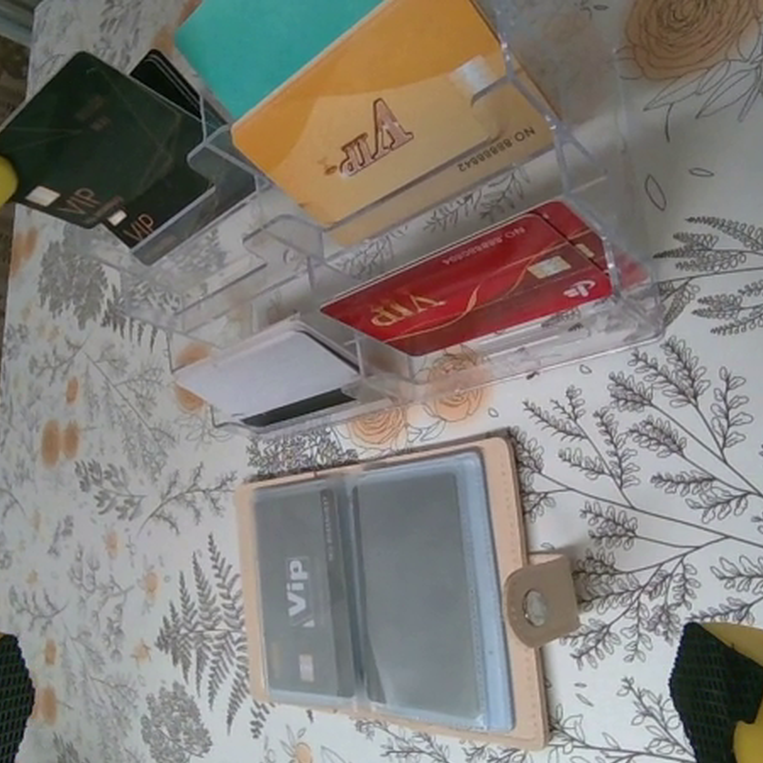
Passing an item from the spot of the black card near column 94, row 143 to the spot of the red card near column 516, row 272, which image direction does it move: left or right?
right

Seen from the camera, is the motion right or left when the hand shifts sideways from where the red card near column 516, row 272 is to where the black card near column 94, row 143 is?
left

